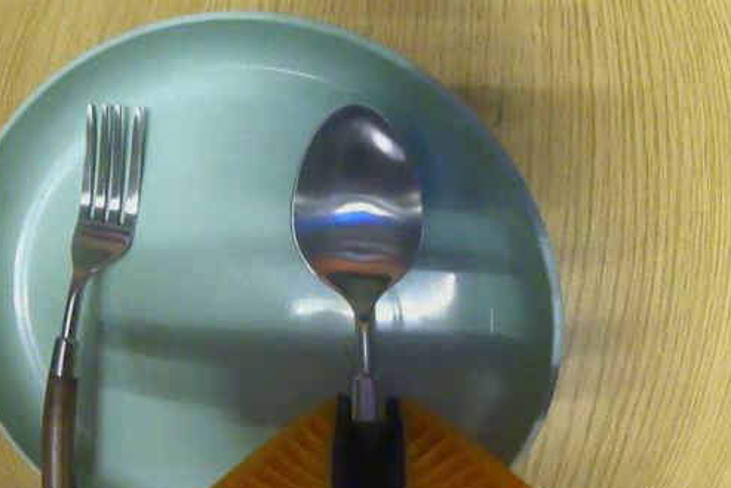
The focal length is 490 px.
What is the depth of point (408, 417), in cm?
12.8
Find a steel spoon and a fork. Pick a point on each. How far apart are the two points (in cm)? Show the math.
Steel spoon: pixel (355, 187), depth ≈ 14.3 cm
Fork: pixel (117, 125), depth ≈ 15.3 cm
Offset in the image plane ≈ 8.9 cm
Depth offset = 15.3 - 14.3 = 1.0 cm
Distance = sqrt(offset in the image plane^2 + depth offset^2) = sqrt(8.9^2 + 1.0^2) = 9.0 cm
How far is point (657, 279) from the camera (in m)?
0.154
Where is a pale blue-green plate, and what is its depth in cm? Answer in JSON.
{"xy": [217, 328], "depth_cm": 15.5}
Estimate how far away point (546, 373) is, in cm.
12.6
